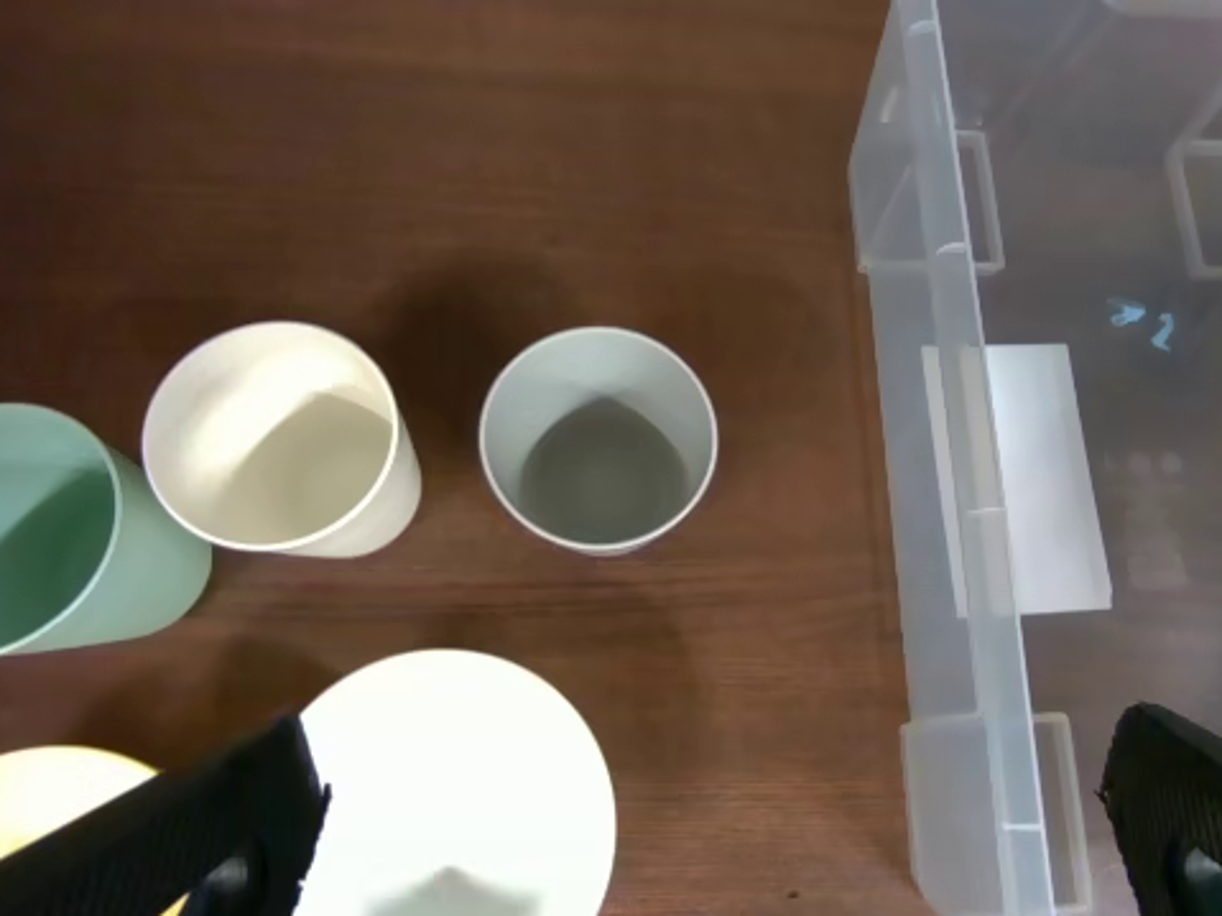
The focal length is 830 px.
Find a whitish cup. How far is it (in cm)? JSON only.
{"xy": [279, 460], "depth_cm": 32.5}
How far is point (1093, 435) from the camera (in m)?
0.385
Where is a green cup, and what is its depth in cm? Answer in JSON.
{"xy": [52, 565], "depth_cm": 31.0}
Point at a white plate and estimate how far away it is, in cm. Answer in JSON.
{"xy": [455, 751], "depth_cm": 31.0}
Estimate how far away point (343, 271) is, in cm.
36.9
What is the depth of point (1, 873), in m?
0.061
